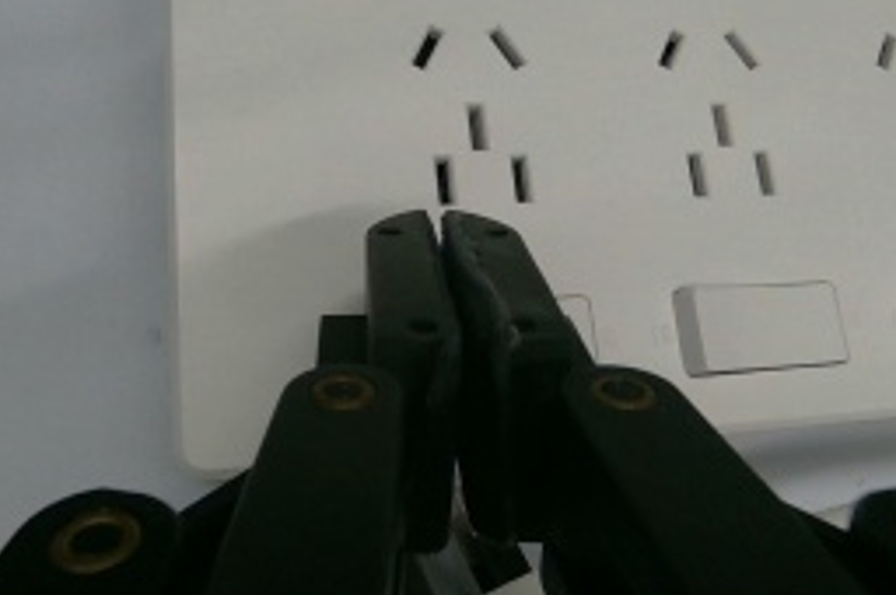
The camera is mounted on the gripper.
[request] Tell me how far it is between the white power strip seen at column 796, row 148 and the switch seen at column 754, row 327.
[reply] 3.4 cm
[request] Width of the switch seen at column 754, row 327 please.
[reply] 1.4 cm
